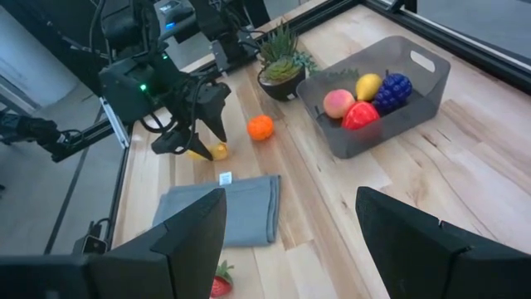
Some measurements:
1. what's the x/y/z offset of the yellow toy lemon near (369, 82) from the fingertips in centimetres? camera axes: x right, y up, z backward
(16.3, 13.5, -34.7)
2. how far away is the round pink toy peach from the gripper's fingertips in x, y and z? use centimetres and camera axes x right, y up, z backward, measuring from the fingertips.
(10.9, 10.0, -34.4)
